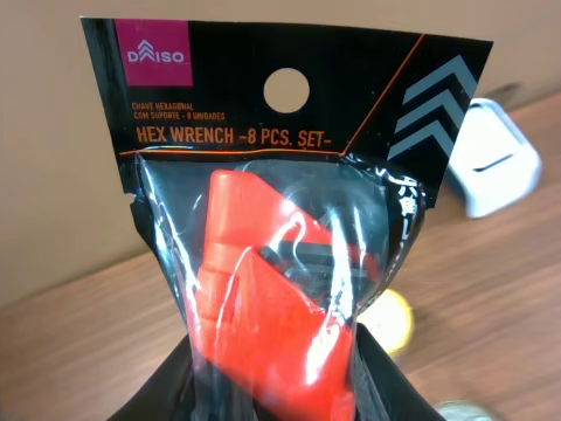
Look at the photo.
### I'd like the distance from the camera to point (442, 252). I need it in cm. Write numbers in words.
forty-six centimetres

### I'd like the distance from the camera to point (78, 246). I need it in cm. Write numbers in words.
fifty-three centimetres

### I'd like the distance from the camera to point (347, 183). I need it in cm. Write numbers in words.
nine centimetres

### I'd like the distance from the camera to point (317, 174). I need it in cm. Write numbers in words.
nine centimetres

### I'd like the distance from the camera to point (136, 346). I need it in cm. Write numbers in words.
forty-nine centimetres

### I'd like the distance from the camera to point (26, 195). I need it in cm. Write numbers in words.
forty-five centimetres

### At what distance from the camera does point (5, 105) appear, in cm? Write numbers in words.
thirty-six centimetres

### how far away is point (442, 252) from point (317, 174)
I need it in cm. Write numbers in words.
forty-two centimetres

